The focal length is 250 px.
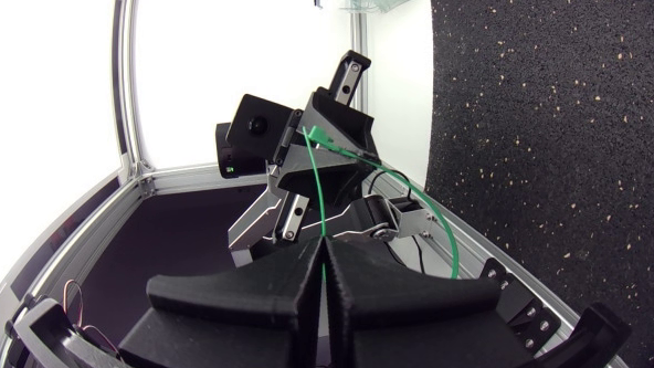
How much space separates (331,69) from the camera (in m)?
0.74

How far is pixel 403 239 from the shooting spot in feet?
2.09

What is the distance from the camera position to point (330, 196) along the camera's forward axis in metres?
0.18

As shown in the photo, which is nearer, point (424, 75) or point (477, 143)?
point (477, 143)

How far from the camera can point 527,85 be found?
0.22 meters

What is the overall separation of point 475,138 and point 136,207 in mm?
878

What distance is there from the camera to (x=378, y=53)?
0.63 m

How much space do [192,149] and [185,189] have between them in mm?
133

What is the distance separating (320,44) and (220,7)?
346mm

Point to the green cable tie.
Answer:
[426,204]

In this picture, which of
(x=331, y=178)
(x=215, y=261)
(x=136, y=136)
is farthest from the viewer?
(x=215, y=261)

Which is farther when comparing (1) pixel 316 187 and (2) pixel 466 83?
(2) pixel 466 83

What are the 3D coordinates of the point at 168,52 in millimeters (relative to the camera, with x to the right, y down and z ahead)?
(-493, -403, 586)

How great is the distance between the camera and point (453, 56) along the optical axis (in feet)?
1.13

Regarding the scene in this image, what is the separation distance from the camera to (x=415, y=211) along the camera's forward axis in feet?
1.50

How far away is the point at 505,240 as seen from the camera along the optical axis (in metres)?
0.29

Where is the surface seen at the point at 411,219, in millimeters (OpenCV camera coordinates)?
(161, 68, 460)

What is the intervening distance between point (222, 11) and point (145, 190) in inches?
24.36
